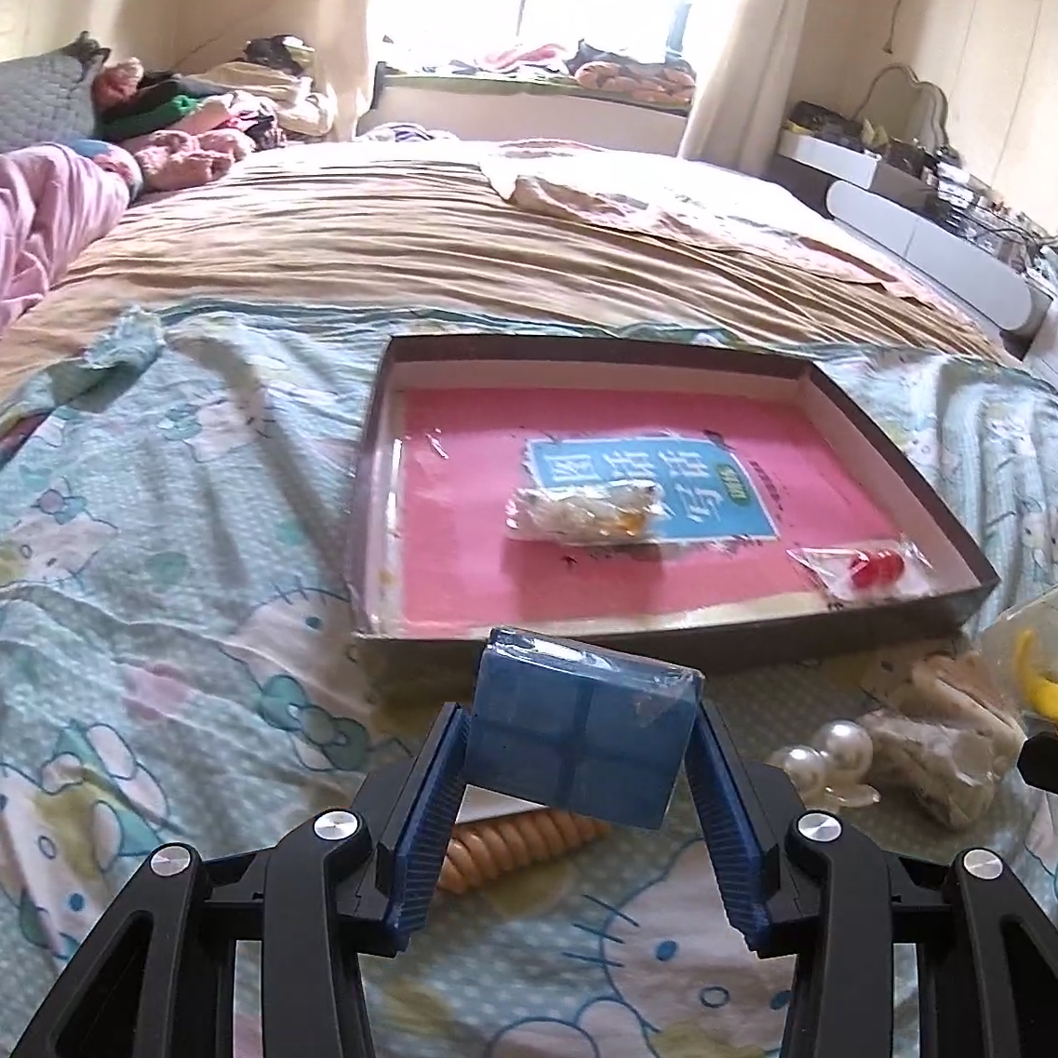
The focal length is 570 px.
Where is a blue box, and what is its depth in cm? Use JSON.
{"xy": [577, 728], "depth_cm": 10.8}
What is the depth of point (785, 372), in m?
0.382
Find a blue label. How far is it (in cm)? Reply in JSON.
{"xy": [712, 501], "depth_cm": 29.5}
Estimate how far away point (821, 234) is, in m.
0.896
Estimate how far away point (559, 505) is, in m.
0.243
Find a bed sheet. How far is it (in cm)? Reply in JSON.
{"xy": [97, 652], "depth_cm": 18.2}
